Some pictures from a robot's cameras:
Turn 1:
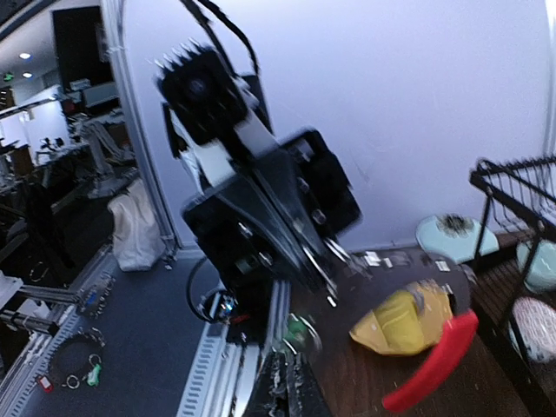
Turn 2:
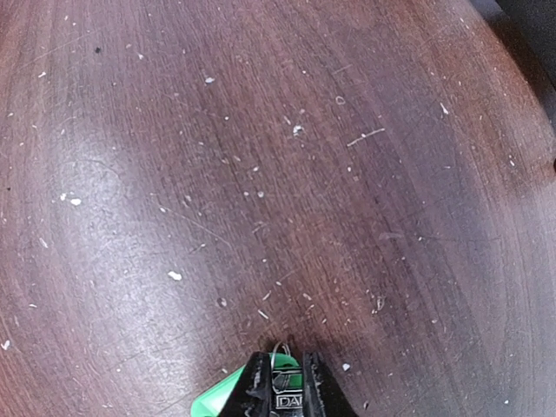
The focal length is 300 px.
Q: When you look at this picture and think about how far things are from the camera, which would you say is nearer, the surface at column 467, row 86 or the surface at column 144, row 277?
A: the surface at column 144, row 277
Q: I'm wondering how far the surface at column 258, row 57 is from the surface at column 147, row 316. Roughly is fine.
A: 11 cm
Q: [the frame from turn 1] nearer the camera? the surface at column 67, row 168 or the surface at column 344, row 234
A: the surface at column 344, row 234
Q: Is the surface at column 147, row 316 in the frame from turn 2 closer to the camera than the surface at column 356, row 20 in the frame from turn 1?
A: yes
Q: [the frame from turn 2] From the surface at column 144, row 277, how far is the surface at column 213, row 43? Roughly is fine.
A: 10 cm
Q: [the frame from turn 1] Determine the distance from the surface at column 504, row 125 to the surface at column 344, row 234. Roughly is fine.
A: 49 cm
